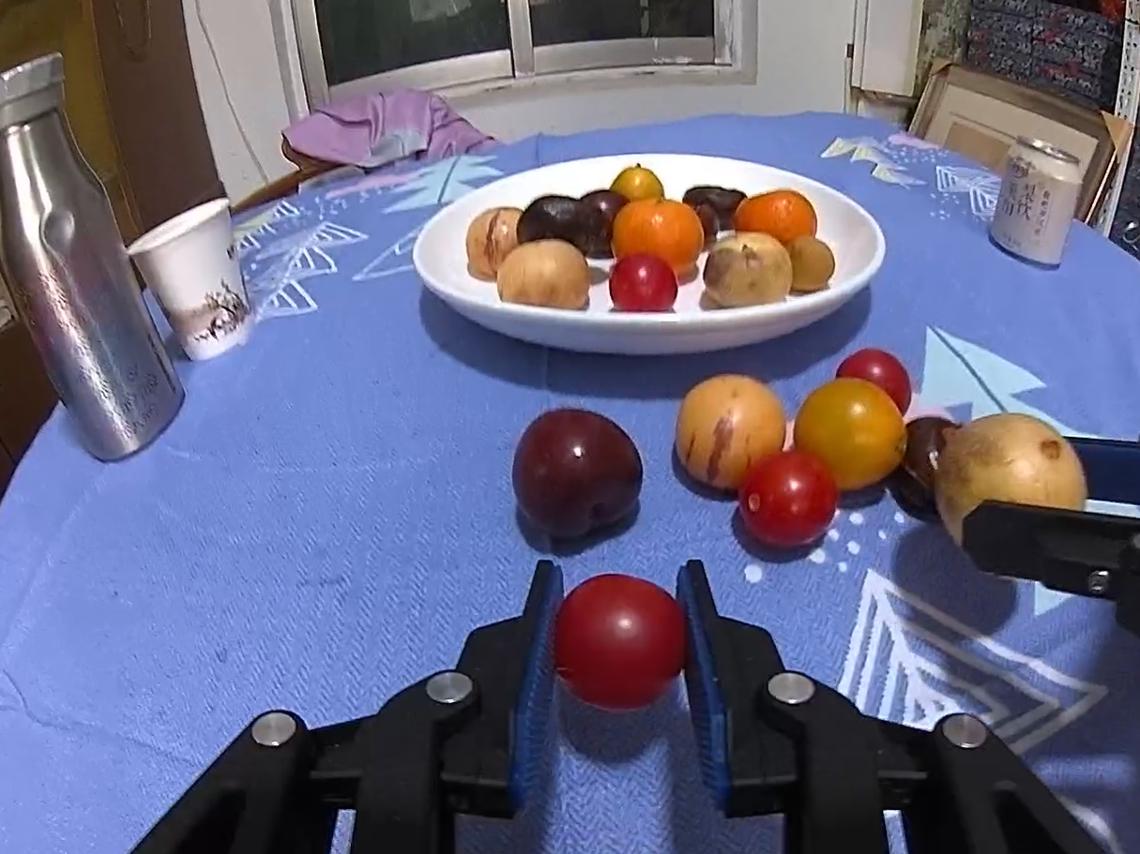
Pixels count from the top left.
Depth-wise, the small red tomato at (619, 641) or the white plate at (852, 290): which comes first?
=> That's the small red tomato.
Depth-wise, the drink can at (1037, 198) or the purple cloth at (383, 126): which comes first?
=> That's the drink can.
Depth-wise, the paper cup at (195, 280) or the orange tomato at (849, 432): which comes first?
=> That's the orange tomato.
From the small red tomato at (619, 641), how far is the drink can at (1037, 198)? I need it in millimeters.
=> Somewhere around 427 mm.
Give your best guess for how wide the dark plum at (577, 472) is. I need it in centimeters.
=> Somewhere near 4.0 cm.
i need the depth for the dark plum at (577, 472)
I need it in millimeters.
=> Estimated at 168 mm.
